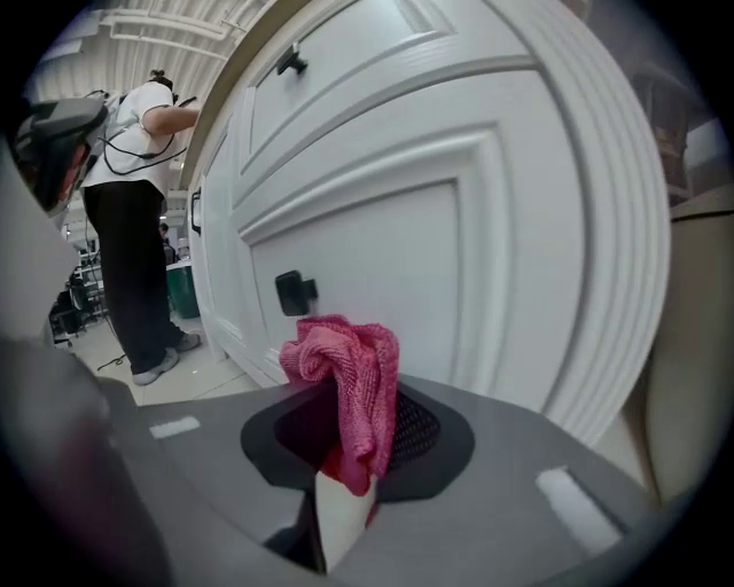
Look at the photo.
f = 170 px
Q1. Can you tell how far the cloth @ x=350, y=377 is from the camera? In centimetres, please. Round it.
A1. 8 cm

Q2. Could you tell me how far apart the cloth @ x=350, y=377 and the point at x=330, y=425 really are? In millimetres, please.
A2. 33 mm

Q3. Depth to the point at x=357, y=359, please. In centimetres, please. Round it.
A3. 8 cm

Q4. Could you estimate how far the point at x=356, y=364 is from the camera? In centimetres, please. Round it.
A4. 8 cm

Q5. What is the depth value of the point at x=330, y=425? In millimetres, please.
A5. 80 mm

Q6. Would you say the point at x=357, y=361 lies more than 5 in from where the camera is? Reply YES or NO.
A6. NO

